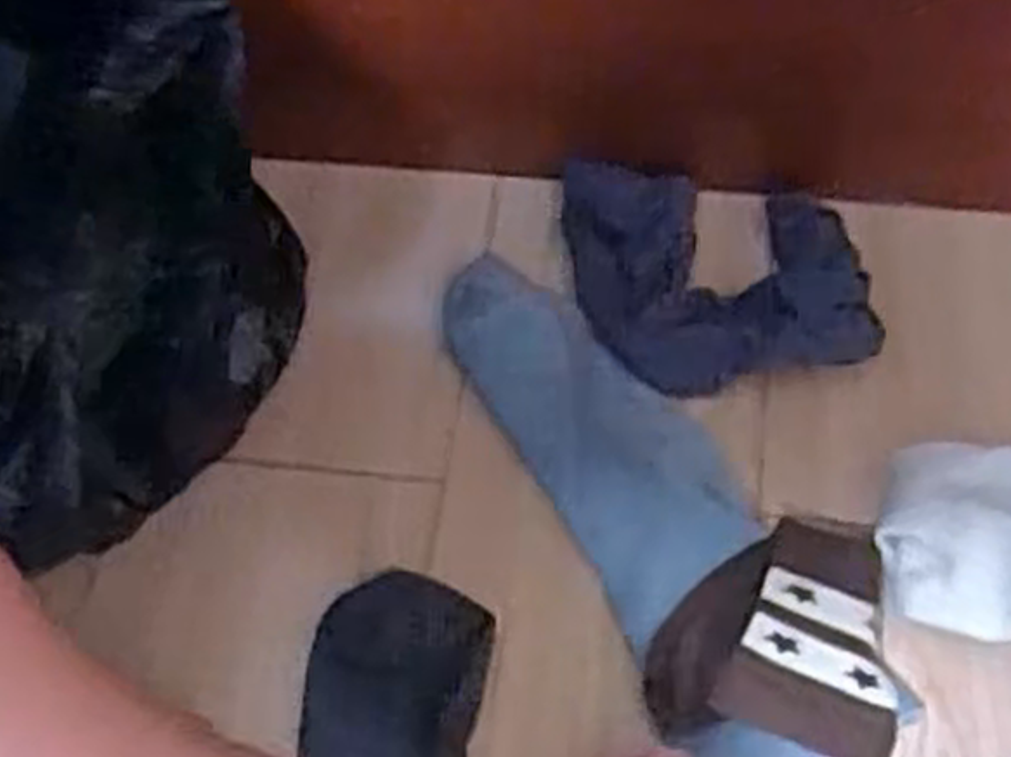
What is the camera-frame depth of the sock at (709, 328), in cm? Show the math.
Opposite edges: (570, 280), (869, 280)
Physical span across the view ≈ 12.7 cm
Apparent span = 869 - 570 = 299 px
Focal length ≈ 1380 px
Depth = focal length · physical span / apparent span = 1380 · 12.7 / 299 = 58.6 cm
